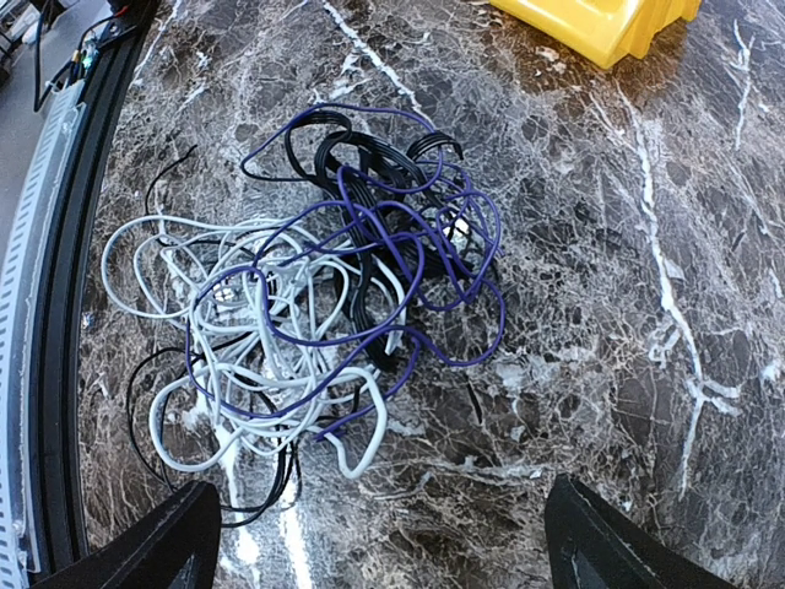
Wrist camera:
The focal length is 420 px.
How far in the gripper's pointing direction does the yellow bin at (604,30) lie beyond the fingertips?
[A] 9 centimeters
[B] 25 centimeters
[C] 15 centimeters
C
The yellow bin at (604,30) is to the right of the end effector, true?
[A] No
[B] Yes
B
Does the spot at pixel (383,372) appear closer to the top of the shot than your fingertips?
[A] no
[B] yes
B
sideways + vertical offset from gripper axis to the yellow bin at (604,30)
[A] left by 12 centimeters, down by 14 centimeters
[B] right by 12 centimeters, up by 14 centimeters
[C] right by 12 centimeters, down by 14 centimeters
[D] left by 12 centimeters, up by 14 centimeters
B
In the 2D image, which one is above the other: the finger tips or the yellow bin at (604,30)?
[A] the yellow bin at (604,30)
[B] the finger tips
A
